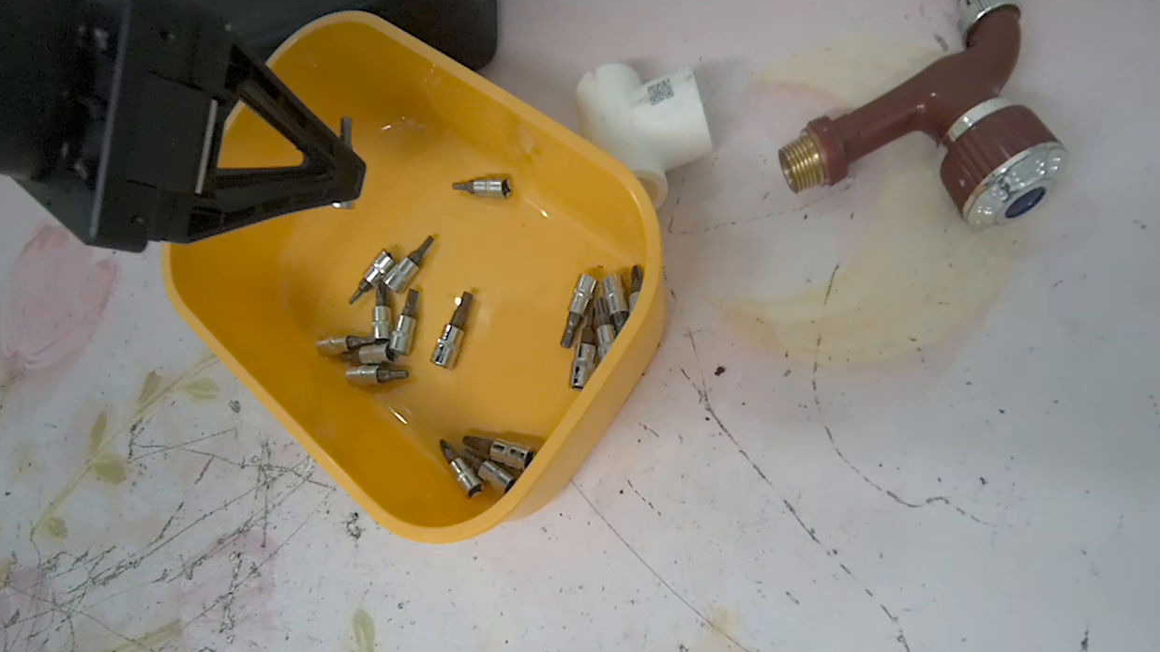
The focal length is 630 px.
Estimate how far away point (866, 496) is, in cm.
26.0
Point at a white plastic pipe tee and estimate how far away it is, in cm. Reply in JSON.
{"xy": [643, 122], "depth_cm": 28.3}
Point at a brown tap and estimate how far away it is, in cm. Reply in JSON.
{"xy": [1006, 158], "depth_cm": 23.3}
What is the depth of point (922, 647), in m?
0.244
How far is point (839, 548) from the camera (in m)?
0.259
